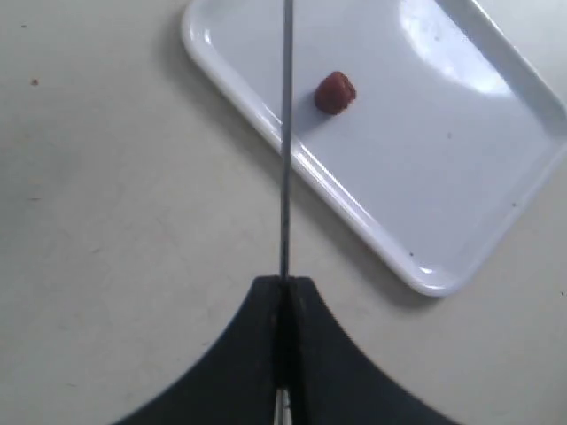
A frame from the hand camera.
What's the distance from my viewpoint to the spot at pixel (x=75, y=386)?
9 in
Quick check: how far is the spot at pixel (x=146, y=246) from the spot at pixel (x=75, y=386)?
3 in
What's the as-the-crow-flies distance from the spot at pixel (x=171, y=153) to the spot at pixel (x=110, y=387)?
5 in
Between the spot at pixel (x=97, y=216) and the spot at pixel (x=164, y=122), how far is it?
3 in
